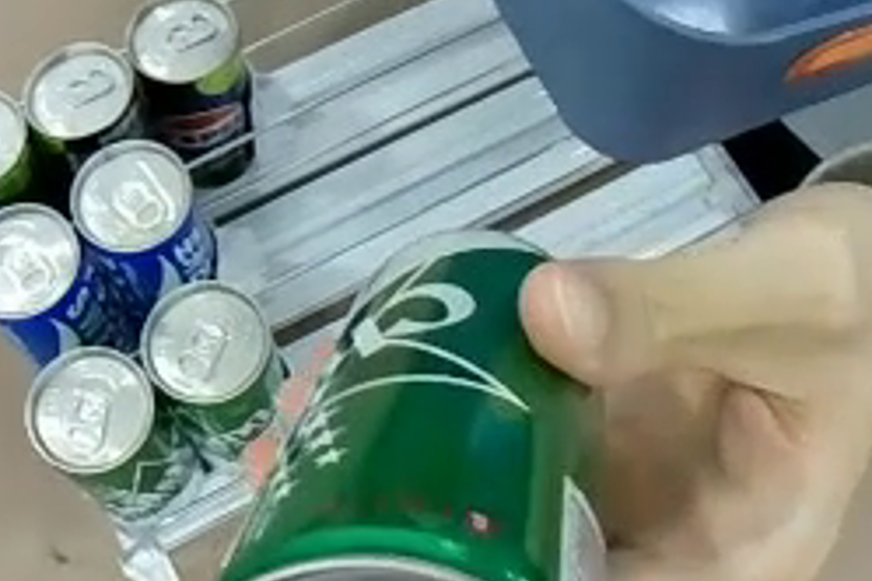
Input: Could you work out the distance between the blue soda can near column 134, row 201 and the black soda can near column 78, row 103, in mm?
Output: 68 mm
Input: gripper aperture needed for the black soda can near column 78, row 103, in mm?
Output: 54 mm
